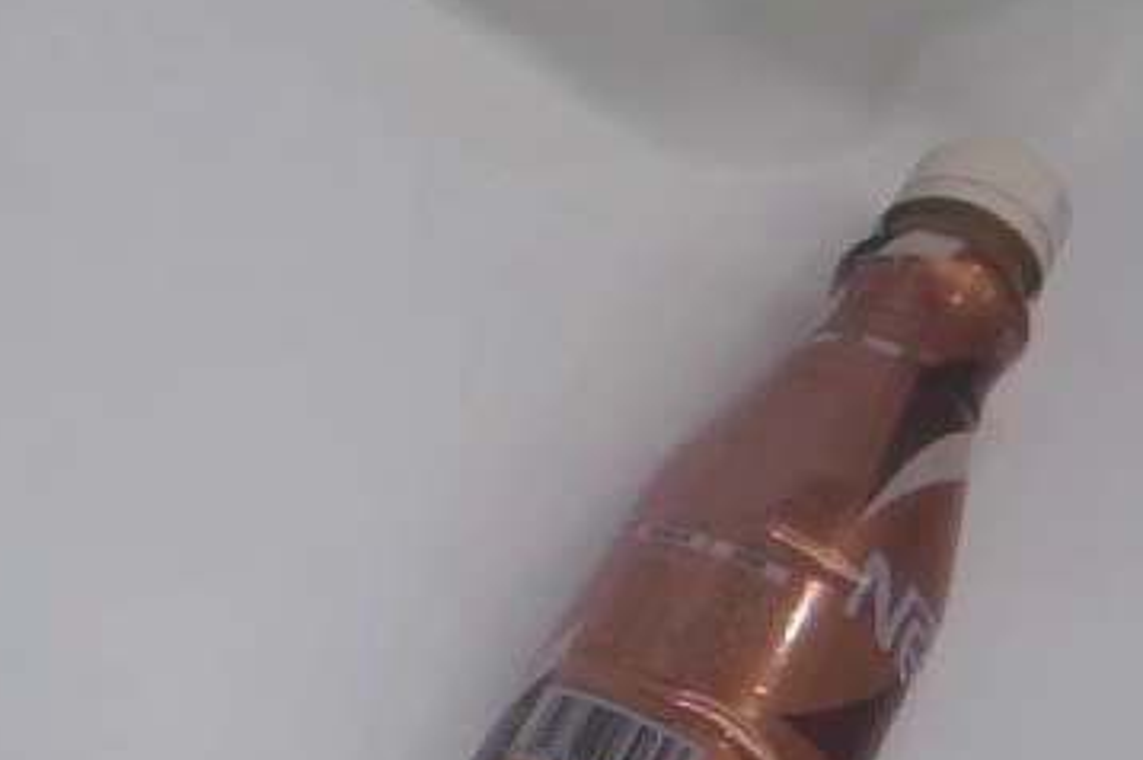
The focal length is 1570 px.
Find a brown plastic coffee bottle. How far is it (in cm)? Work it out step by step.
Location: (719, 691)
Opposite edges: (674, 457), (935, 625)
Span in the image = √((935 - 674)² + (625 - 457)²) = 310 px
True span ≈ 5.1 cm
Depth = focal length × true span / span in the image = 1570 × 5.1 / 310 = 25.8 cm
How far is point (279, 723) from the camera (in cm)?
28.9
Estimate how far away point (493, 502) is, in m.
0.307
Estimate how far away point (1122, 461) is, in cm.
32.2
